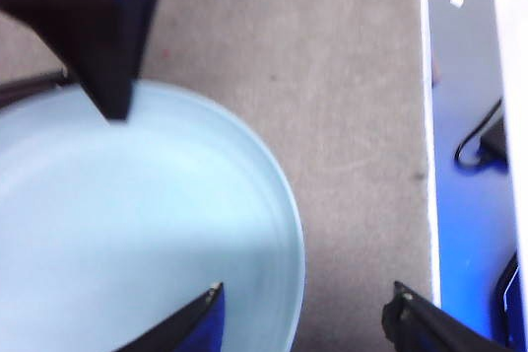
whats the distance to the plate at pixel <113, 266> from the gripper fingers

It's 4.9 inches.

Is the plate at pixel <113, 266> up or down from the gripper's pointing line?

It's down.

